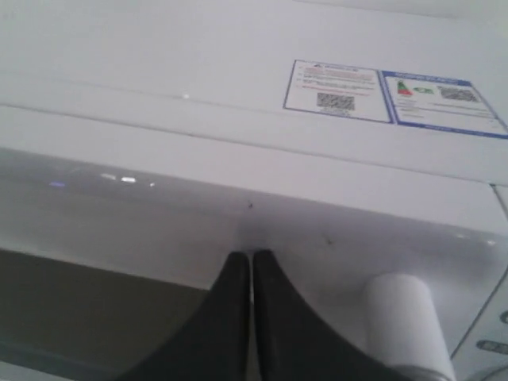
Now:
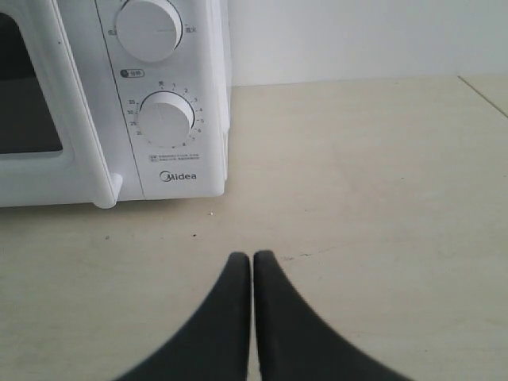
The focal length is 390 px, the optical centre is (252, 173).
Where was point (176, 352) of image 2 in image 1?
on the gripper
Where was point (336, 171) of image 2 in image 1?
out of view
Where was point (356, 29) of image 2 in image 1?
out of view
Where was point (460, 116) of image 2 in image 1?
out of view
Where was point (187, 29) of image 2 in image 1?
out of view
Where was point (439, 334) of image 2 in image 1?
out of view
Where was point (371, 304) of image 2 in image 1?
out of view
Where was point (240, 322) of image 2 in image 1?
on the gripper
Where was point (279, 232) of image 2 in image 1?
out of view
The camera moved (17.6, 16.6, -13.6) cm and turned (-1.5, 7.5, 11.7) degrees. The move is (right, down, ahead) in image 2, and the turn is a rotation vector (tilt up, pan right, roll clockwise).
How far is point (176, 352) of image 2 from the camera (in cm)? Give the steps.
In image 1: it moves with the camera, so can't triangulate
Estimated depth ~ 6.7 cm
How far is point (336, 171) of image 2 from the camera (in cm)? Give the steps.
In image 1: out of view, so can't triangulate
Estimated depth ~ 46.0 cm
